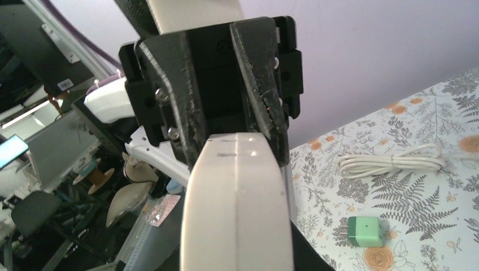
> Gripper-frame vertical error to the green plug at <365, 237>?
21.9 cm down
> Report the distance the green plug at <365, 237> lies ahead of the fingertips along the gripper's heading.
19.6 cm
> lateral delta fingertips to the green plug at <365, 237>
18.0 cm right
